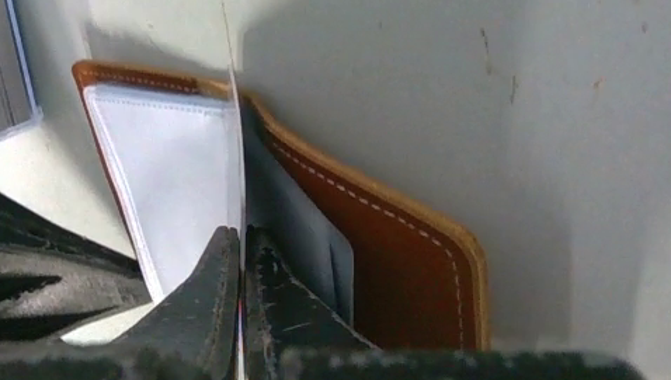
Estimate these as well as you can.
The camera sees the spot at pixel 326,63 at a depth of 0.130 meters.
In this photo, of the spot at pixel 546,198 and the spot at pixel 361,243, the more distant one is the spot at pixel 361,243.
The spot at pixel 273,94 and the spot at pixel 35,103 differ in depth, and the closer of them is the spot at pixel 273,94.
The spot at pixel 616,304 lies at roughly 0.112 meters from the camera.
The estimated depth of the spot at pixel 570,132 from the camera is 0.104 meters.
